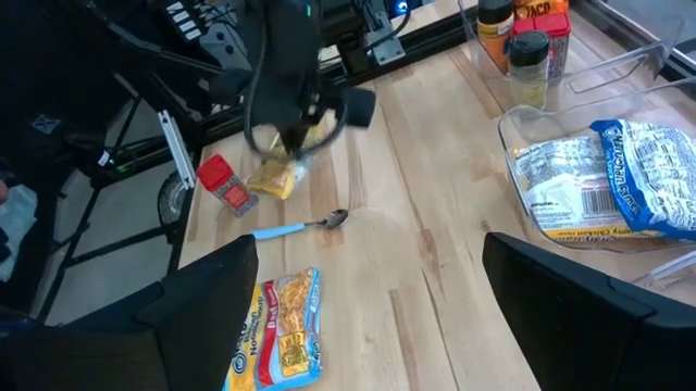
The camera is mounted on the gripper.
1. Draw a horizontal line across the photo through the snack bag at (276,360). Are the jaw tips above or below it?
Above.
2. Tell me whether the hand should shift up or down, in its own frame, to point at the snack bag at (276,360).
Down.
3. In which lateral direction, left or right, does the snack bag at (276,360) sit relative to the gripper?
Left.
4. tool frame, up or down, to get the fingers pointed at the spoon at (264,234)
Down.
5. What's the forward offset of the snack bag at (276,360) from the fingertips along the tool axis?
185 mm.
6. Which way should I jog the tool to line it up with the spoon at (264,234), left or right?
Left.
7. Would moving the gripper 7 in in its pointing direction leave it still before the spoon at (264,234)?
Yes.
